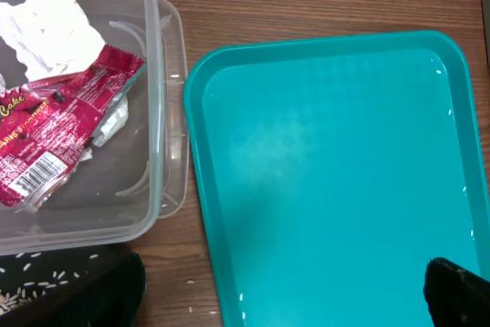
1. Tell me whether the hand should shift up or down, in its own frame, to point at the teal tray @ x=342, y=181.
Down.
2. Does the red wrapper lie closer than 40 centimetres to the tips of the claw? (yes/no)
Yes.
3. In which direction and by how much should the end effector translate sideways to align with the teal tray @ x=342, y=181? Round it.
Right by 6 centimetres.
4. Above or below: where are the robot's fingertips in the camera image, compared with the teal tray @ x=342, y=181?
Below.
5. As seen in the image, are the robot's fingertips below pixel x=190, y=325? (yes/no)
No.
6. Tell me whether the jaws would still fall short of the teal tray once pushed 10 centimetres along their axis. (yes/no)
Yes.
